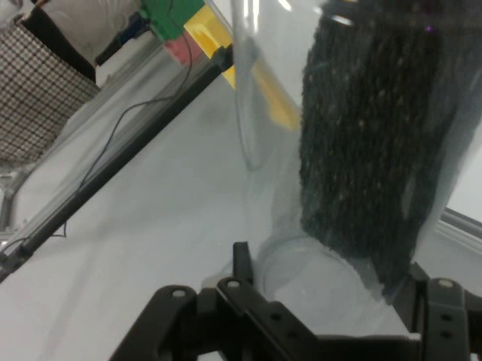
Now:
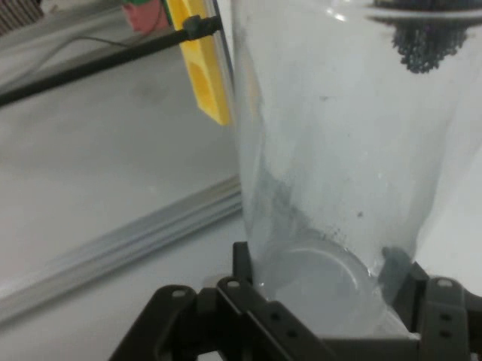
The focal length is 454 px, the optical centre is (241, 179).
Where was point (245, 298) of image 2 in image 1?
on the gripper
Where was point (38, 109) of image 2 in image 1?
[124, 169]
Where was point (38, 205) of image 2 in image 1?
[152, 258]
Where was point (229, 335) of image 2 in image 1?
on the gripper
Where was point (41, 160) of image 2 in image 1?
[142, 215]
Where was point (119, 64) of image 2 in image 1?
[169, 120]
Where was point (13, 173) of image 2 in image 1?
[123, 235]
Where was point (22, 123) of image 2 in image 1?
[116, 187]
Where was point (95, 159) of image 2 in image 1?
[185, 199]
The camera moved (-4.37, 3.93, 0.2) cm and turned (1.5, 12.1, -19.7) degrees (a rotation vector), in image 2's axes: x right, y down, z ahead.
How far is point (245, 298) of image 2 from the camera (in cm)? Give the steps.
Match in image 1: it moves with the camera, so can't triangulate
Estimated depth ≈ 12.5 cm
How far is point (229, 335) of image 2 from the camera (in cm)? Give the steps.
Match in image 1: it moves with the camera, so can't triangulate
Estimated depth ≈ 12.8 cm
